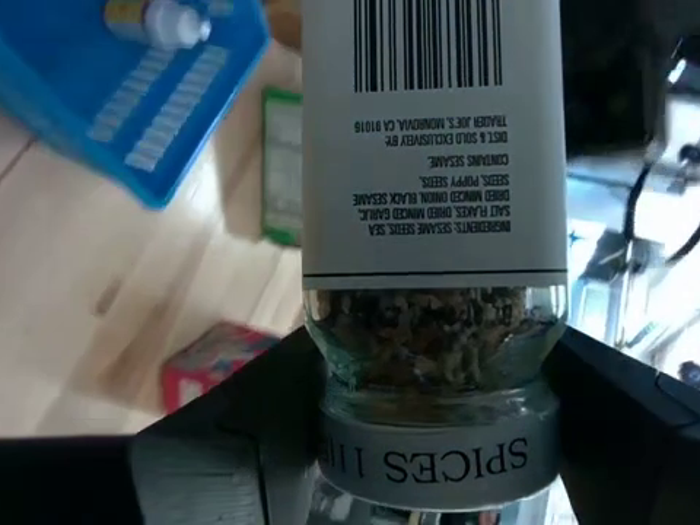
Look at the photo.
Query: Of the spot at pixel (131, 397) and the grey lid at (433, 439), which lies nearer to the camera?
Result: The grey lid at (433, 439) is nearer.
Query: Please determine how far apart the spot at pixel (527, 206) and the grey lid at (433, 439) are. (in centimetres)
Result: Close to 3.6 cm.
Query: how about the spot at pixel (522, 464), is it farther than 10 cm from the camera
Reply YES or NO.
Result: NO
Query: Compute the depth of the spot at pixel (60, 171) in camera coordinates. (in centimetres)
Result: Roughly 22.6 cm from the viewpoint.
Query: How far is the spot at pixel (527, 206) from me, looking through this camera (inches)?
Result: Depth: 2.6 in.
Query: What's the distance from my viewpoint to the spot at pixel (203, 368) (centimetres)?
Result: Roughly 32.3 cm.
